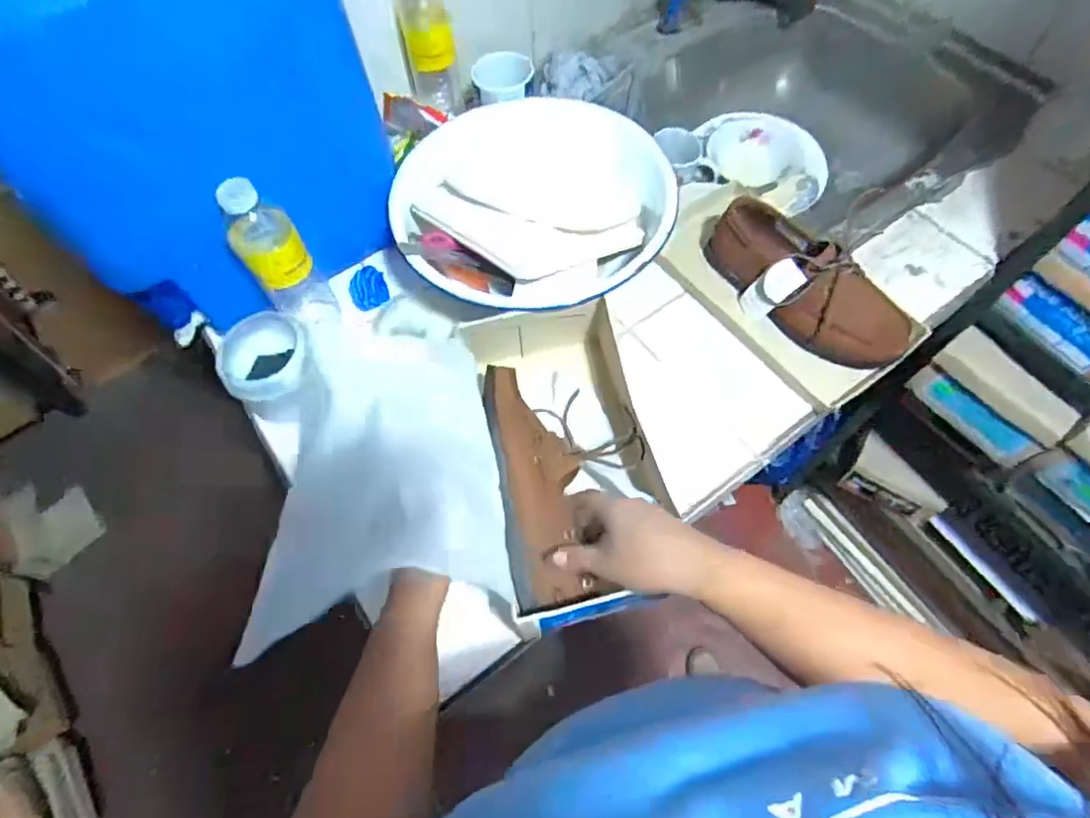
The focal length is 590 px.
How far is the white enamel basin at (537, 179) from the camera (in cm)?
69.5
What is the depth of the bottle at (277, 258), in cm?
60.5
